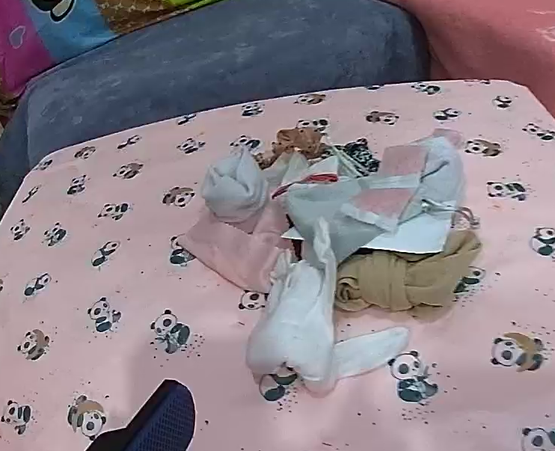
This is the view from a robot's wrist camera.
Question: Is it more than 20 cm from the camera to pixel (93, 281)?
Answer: yes

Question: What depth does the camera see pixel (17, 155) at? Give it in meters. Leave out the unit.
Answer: 0.813

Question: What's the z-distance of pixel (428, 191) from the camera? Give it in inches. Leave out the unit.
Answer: 12.3

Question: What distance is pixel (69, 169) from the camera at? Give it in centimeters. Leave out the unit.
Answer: 54.8

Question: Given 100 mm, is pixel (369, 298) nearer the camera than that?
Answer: no

